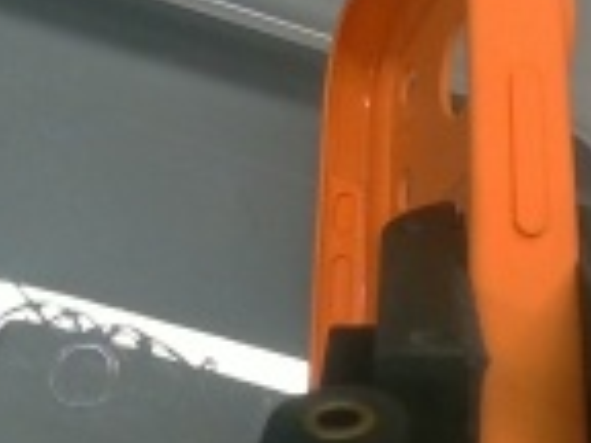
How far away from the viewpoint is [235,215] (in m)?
0.19

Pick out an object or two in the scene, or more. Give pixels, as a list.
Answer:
- orange phone case [461,92]

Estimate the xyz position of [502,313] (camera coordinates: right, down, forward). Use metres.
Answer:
(0.019, 0.009, 0.081)

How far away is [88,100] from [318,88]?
0.05m

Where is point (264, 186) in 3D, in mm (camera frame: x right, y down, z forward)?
(-6, -7, 188)

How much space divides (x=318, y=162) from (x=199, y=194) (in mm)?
25

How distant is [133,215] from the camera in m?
0.19

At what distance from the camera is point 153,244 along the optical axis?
0.606 feet

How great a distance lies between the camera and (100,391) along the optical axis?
0.17 m

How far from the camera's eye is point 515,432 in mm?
76

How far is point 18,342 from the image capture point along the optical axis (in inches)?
7.03

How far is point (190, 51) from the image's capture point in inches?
7.91

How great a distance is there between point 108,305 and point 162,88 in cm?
4.9

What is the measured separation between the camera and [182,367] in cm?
17.5
